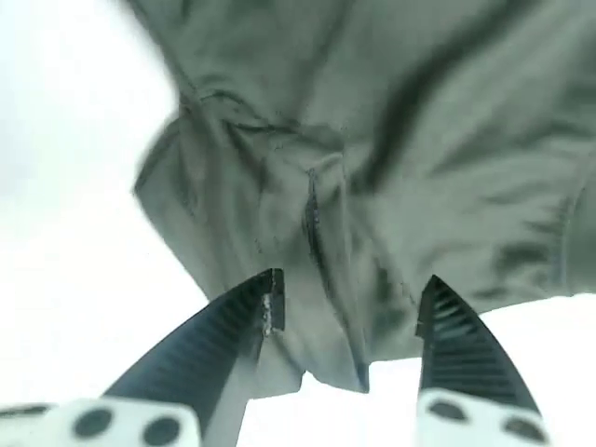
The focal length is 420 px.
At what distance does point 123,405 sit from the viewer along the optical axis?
2.98 inches

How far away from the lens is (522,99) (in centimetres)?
15.2

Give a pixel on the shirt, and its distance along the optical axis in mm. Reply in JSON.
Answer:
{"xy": [279, 186], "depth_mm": 158}

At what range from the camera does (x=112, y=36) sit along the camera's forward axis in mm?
140

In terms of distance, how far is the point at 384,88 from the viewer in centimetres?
14.9

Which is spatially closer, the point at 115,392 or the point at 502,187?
the point at 115,392

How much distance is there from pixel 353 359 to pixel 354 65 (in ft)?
0.401

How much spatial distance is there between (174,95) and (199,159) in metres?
0.024

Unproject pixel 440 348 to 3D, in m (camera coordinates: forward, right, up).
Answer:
(0.094, 0.030, -0.028)

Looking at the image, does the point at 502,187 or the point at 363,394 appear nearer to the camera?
the point at 502,187

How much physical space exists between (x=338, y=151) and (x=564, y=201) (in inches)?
3.64

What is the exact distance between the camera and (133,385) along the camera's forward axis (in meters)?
0.084

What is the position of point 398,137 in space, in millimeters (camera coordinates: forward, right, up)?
(154, 33, 32)

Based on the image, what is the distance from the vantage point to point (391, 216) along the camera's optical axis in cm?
16.4

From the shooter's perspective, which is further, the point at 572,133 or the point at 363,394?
the point at 363,394

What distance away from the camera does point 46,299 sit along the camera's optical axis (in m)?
0.177

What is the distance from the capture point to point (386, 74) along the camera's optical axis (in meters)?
0.147

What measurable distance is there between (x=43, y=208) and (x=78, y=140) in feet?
0.105
